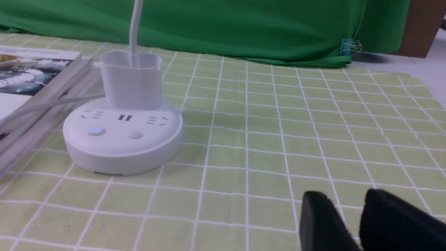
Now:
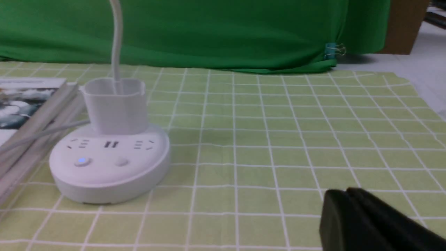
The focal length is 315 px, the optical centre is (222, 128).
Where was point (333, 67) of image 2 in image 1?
[348, 63]
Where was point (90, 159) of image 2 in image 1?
[104, 130]
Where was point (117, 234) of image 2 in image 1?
[127, 205]
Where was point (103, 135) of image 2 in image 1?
[117, 108]
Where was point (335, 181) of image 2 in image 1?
[347, 173]
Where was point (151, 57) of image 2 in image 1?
[166, 40]
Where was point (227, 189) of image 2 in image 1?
[238, 172]
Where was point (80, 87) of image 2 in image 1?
[94, 62]
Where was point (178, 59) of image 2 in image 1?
[193, 43]
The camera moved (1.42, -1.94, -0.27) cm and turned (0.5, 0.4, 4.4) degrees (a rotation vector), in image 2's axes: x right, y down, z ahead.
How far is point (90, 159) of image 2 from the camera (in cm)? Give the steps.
In image 1: (104, 130)
Lens distortion: small
Without the rotation = (104, 130) rotated by (-0.5, -0.4, -4.4) degrees = (102, 142)
Disparity in y = 142 − 159 = -17 px
Pixels from centre = 142 − 128 = 14 px
Depth = (focal length × move down − pixels from centre × move ahead) / disparity = (315 × (-1.94) − 14 × (-0.27)) / (-17) = (-611.1 − (-3.78)) / (-17) = -607.32 / (-17) = 35.7 cm
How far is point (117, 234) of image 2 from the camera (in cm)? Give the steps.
In image 1: (127, 205)
Lens distortion: small
Without the rotation = (127, 205) rotated by (-0.5, -0.4, -4.4) degrees = (131, 215)
Disparity in y = 215 − 234 = -19 px
Pixels from centre = 215 − 128 = 87 px
Depth = (focal length × move down − pixels from centre × move ahead) / disparity = (315 × (-1.94) − 87 × (-0.27)) / (-19) = (-611.1 − (-23.49)) / (-19) = -587.61 / (-19) = 30.9 cm
